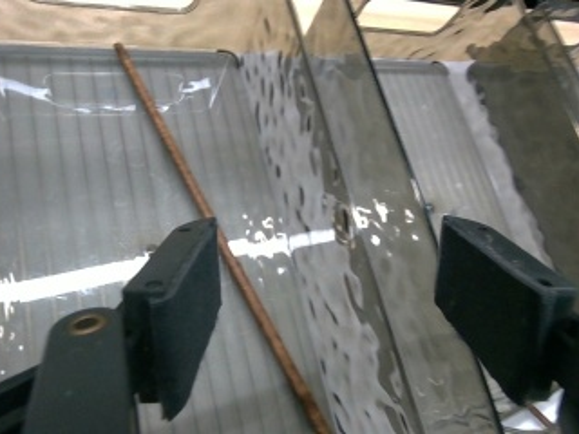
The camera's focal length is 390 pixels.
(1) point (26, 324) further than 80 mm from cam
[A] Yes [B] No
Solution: [A] Yes
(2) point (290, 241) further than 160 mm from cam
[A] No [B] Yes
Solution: [B] Yes
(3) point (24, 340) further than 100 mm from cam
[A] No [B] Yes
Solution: [B] Yes
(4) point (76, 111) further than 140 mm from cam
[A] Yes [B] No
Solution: [A] Yes
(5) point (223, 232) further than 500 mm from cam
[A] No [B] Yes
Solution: [A] No
